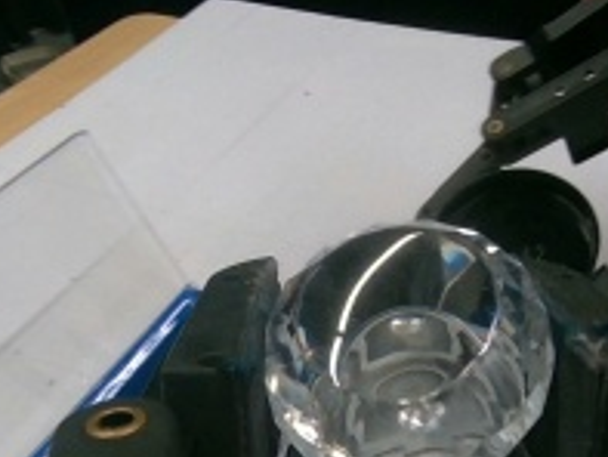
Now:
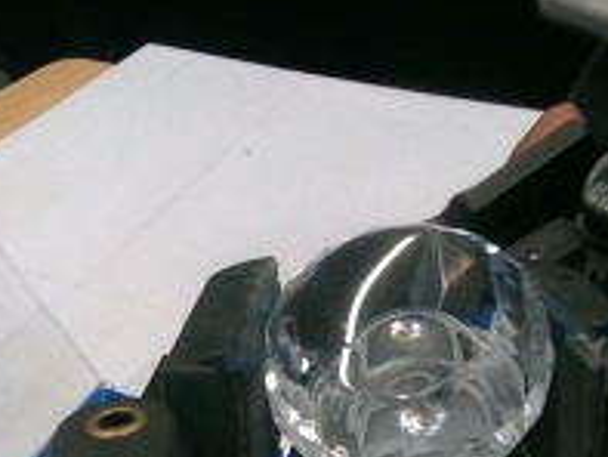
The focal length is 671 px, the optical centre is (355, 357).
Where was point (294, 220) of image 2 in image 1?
[351, 153]
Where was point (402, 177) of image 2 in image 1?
[451, 113]
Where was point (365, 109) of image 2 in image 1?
[416, 51]
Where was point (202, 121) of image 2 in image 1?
[264, 67]
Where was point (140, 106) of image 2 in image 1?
[208, 54]
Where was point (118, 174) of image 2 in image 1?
[191, 115]
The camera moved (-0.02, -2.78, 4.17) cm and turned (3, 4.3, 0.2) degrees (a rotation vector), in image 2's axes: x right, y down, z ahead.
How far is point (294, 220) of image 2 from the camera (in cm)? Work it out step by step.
Match in image 1: (351, 153)
Lens distortion: small
Without the rotation = (351, 153) rotated by (-3, -4.3, -0.2) degrees = (300, 190)
Parallax in y = 190 − 220 = -30 px
Pixels from centre = 190 − 357 = -167 px
Depth = (focal length × move down − pixels from centre × move ahead) ÷ parallax = (671 × (-2.78) − (-167) × 4.17) ÷ (-30) = (-1865.38 − (-696.39)) ÷ (-30) = -1168.99 ÷ (-30) = 39.0 cm
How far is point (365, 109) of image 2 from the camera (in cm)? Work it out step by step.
Match in image 1: (416, 51)
Lens distortion: small
Without the rotation = (416, 51) rotated by (-3, -4.3, -0.2) degrees = (364, 93)
Parallax in y = 93 − 109 = -16 px
Pixels from centre = 93 − 357 = -264 px
Depth = (focal length × move down − pixels from centre × move ahead) ÷ parallax = (671 × (-2.78) − (-264) × 4.17) ÷ (-16) = (-1865.38 − (-1100.88)) ÷ (-16) = -764.5 ÷ (-16) = 47.8 cm
